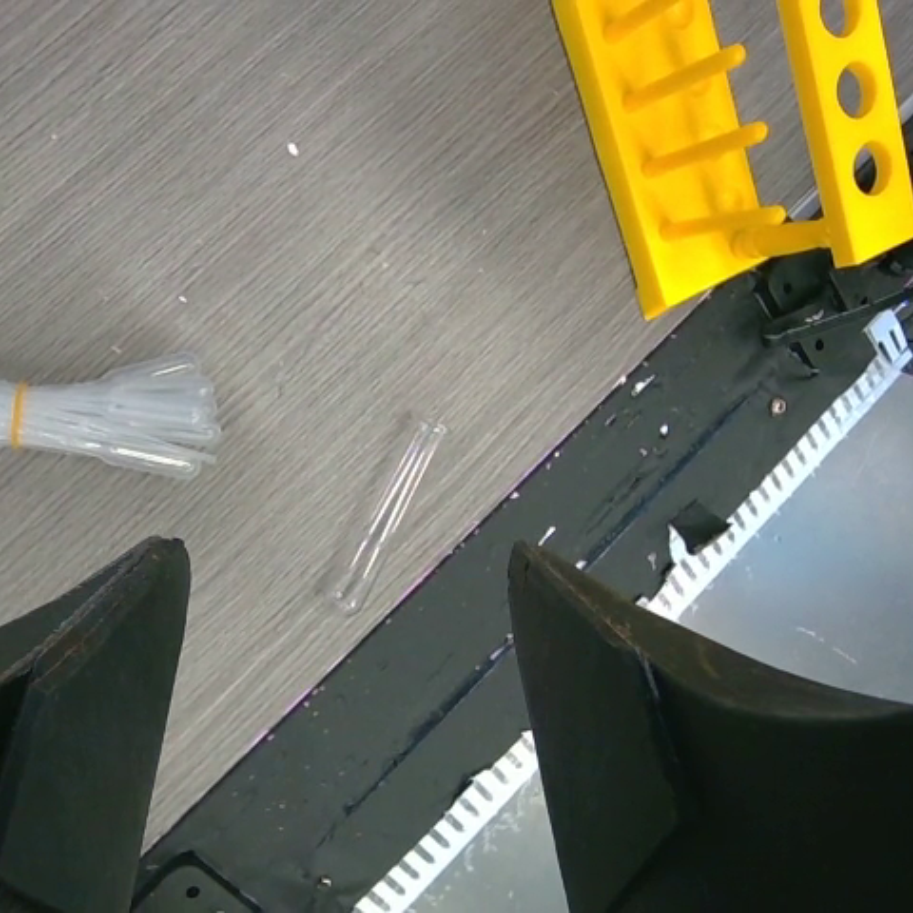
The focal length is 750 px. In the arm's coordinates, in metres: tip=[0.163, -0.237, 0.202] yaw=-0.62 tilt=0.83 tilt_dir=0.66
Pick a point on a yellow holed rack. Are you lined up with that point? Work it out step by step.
Yellow holed rack: at (651, 61)
Going straight down, the gripper lands at: (219, 463)
Error right in the picture ≈ 0.203 m
Error up in the picture ≈ 0.189 m
Picture right, in the arm's axes = (cos(yaw), sin(yaw)) = (cos(-0.62), sin(-0.62)) = (0.814, -0.581)
Picture up, in the arm's axes = (-sin(yaw), cos(yaw)) = (0.581, 0.814)
Move = error right × picture right + error up × picture up = 0.203 × (0.814, -0.581) + 0.189 × (0.581, 0.814) = (0.275, 0.036) m
New position = tip + move = (0.163, -0.237) + (0.275, 0.036) = (0.438, -0.201) m
Distance to move = √(0.275² + 0.036²) = 0.277 m
Lined up (within 0.02 m)? 0.277 ≥ 0.02, so no
